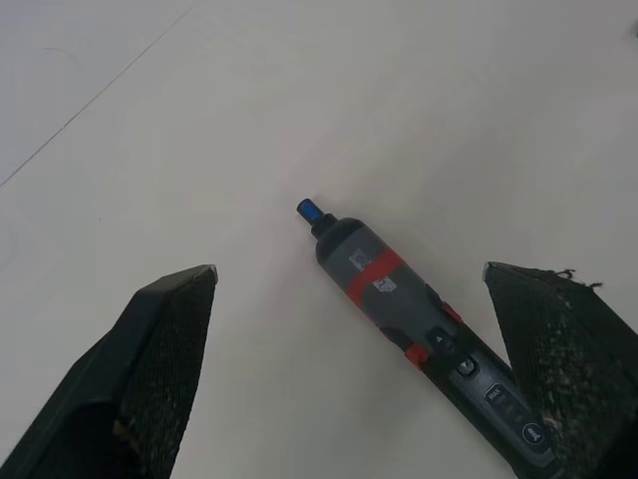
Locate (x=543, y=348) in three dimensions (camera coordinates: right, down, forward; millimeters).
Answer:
(44, 21, 76)

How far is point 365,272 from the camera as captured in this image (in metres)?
0.189

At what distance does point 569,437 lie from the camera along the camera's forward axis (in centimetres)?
6.7

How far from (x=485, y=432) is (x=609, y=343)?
0.125 metres

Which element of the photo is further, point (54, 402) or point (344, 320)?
point (344, 320)

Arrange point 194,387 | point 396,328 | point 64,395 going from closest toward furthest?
1. point 64,395
2. point 194,387
3. point 396,328

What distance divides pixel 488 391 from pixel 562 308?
11.1 cm

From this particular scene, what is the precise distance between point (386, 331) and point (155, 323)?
0.447 ft

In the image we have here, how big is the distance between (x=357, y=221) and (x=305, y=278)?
44mm

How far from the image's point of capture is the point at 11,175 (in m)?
0.300

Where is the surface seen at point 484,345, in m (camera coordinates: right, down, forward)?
(0.073, 0.046, 0.174)

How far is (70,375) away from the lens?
0.060 m

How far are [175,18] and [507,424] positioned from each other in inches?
13.98

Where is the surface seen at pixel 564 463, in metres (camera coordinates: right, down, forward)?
(0.042, 0.038, 0.068)

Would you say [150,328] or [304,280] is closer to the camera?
[150,328]

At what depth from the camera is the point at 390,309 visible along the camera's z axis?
0.183 metres

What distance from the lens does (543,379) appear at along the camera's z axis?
76 mm

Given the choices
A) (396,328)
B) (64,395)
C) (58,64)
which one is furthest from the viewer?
(58,64)

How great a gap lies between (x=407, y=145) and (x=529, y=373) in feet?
0.603

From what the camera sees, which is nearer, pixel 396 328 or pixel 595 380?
pixel 595 380

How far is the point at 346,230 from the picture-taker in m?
0.199

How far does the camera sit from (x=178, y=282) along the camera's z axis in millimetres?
81

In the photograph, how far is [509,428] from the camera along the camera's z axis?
15.9 cm
